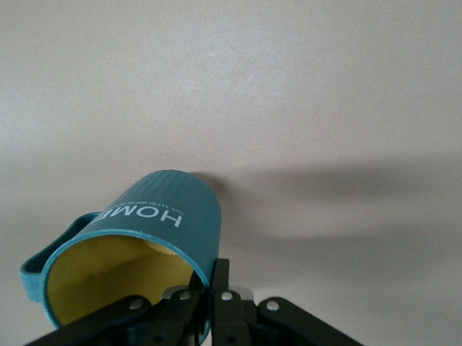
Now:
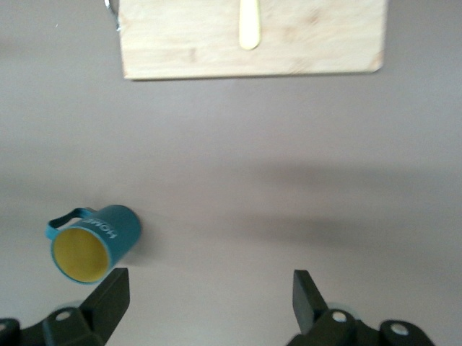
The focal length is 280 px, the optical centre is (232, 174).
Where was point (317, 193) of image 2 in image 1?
out of view
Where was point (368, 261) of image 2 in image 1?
out of view
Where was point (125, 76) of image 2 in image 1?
out of view
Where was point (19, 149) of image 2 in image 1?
[16, 110]
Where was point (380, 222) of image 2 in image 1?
out of view
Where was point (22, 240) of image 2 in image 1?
hidden
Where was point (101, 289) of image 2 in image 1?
on the gripper
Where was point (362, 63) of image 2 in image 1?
out of view
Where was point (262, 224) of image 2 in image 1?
out of view
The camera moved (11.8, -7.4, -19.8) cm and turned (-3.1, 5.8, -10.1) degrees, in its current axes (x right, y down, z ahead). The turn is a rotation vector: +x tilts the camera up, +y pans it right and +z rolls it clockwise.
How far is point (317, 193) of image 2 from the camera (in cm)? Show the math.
In image 1: out of view, so can't triangulate
Estimated depth: about 39.7 cm
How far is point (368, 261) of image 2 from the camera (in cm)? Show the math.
In image 1: out of view, so can't triangulate
Estimated depth: about 41.0 cm
